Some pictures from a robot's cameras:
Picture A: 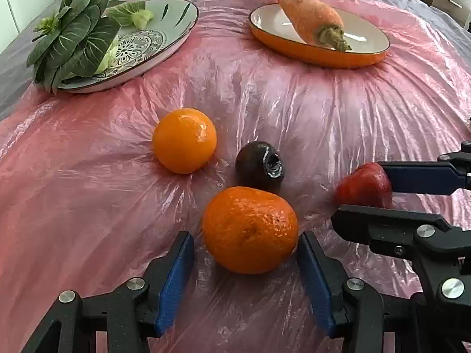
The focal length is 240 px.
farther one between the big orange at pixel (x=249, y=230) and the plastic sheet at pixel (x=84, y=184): The plastic sheet.
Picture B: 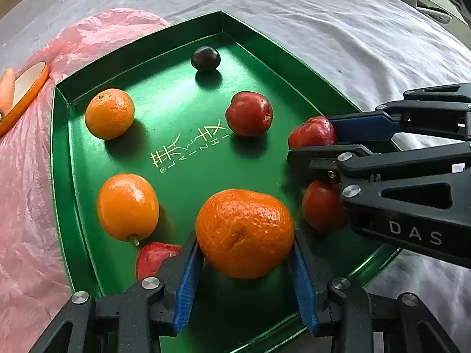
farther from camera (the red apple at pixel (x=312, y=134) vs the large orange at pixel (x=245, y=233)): The red apple.
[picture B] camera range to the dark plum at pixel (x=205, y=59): 0.210 m.
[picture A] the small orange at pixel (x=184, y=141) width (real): 0.037 m.
